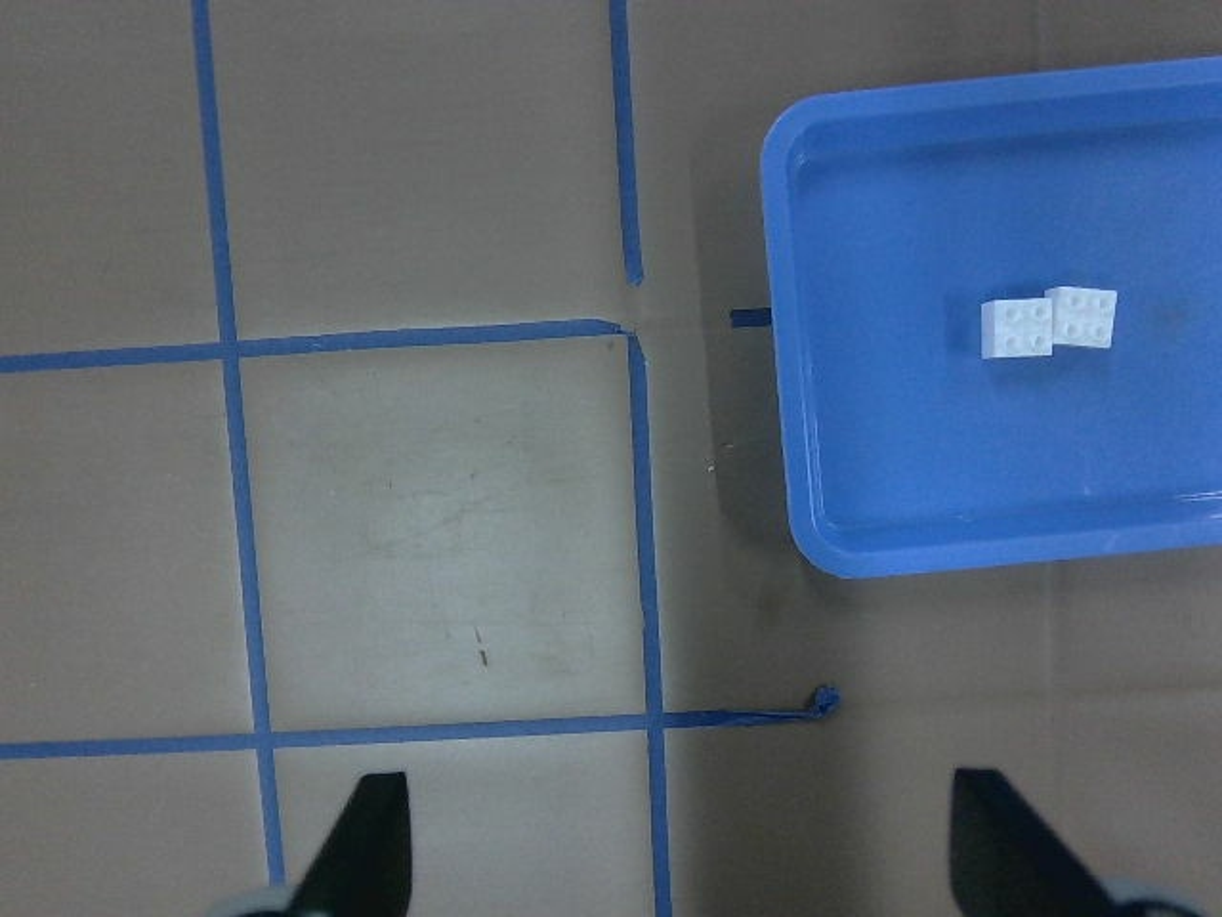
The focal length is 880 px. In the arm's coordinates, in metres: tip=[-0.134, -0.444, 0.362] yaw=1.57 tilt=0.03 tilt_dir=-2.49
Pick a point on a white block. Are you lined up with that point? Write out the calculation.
White block: at (1016, 325)
Spot straight below the gripper: (648, 506)
Offset right in the image: about 0.207 m
Offset up in the image: about 0.104 m
Image right, in the arm's axes = (cos(yaw), sin(yaw)) = (cos(1.57), sin(1.57)) = (0.001, 1.000)
Image up, in the arm's axes = (-sin(yaw), cos(yaw)) = (-1.000, 0.001)
Move = offset right * image right + offset up * image up = 0.207 * (0.001, 1.000) + 0.104 * (-1.000, 0.001) = (-0.104, 0.207) m
Target = tip + move = (-0.134, -0.444) + (-0.104, 0.207) = (-0.238, -0.237) m
Length of the move = sqrt((-0.104)^2 + 0.207^2) = 0.232 m
Lined up (within 0.02 m)? 0.232 >= 0.02, so no
